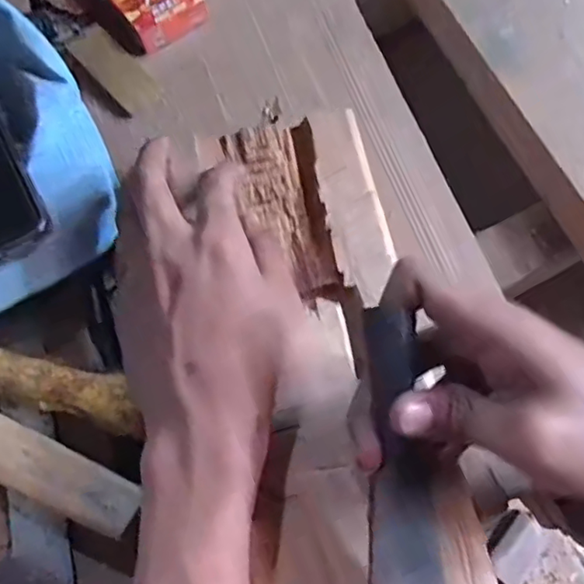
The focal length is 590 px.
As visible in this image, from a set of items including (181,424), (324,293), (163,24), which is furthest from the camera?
(163,24)

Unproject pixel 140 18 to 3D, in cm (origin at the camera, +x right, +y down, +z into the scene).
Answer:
(-10.0, -17.9, 39.5)

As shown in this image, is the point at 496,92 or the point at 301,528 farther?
the point at 496,92

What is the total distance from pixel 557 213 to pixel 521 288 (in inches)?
2.17

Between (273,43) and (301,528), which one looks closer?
(301,528)

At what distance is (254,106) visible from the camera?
39.7 centimetres

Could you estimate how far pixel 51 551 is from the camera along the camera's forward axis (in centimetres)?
29.9

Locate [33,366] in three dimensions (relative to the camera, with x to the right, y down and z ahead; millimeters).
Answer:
(-134, 39, 308)

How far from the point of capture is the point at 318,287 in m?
0.335

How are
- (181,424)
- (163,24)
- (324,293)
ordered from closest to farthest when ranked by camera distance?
(181,424), (324,293), (163,24)

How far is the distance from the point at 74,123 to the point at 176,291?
16.5 cm

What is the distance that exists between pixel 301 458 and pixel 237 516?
4.9cm

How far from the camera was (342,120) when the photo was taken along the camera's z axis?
363 mm

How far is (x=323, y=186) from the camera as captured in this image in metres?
0.346

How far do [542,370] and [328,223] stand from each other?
0.157 meters

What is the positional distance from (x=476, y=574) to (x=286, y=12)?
37.3 cm

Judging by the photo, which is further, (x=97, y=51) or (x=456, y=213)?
(x=97, y=51)

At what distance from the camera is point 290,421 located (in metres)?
0.296

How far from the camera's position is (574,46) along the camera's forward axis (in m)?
0.414

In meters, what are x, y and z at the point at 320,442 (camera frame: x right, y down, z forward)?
(0.014, 0.076, 0.296)

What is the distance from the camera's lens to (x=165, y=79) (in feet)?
1.314

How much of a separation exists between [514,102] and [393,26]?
0.139 m

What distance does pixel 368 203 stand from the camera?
0.344 metres
